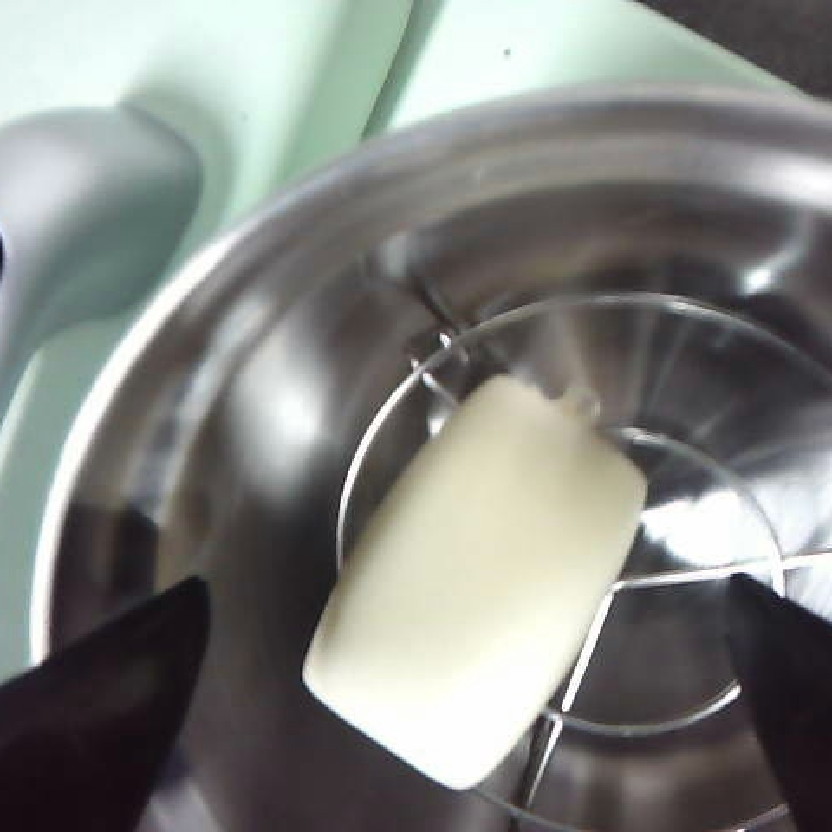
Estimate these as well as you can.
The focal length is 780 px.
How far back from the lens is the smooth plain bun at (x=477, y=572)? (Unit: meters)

0.112 meters or so.

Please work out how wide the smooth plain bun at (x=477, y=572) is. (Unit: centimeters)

3.6 centimeters, roughly.

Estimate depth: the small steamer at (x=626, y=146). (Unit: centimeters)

Its depth is about 10.1 centimeters.

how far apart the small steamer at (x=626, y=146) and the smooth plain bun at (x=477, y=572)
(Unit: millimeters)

Around 61 millimeters.

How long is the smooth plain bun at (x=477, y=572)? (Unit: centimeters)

Maybe 6.0 centimeters.

